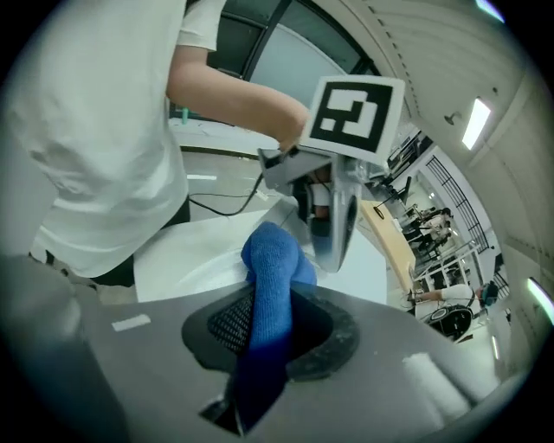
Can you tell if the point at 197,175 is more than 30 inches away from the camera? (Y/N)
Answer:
Y
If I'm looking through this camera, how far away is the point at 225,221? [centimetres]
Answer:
~43.1 centimetres
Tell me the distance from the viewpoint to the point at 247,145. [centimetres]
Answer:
~182.7 centimetres
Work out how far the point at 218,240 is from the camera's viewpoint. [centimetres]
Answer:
~38.5 centimetres
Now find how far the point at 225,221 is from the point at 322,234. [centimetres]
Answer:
~37.6 centimetres
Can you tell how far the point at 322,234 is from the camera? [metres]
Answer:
~0.128 metres
